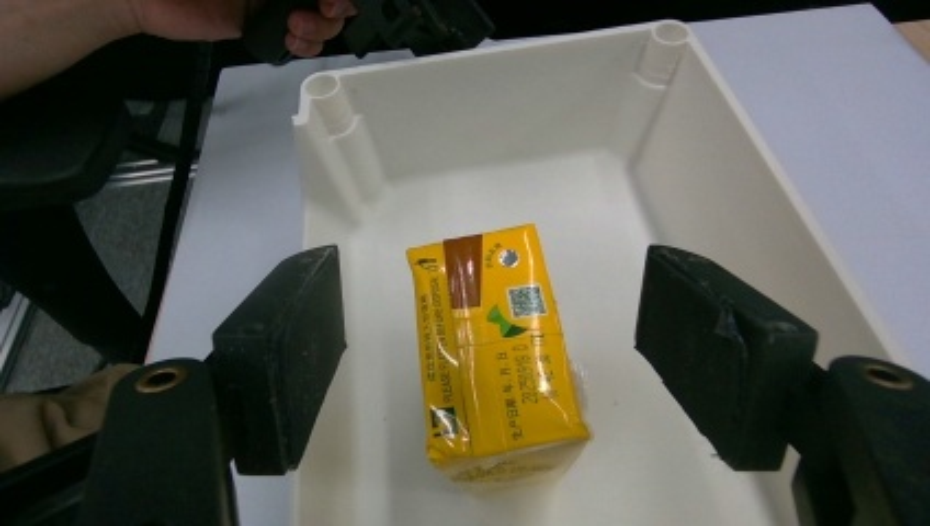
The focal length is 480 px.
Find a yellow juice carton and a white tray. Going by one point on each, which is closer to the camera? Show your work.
Yellow juice carton: at (507, 435), depth ≈ 11.4 cm
White tray: at (580, 134), depth ≈ 27.7 cm
Compare the depths: 11.4 < 27.7
Answer: yellow juice carton
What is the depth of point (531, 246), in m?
0.139
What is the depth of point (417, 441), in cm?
21.6
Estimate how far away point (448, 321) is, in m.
0.129
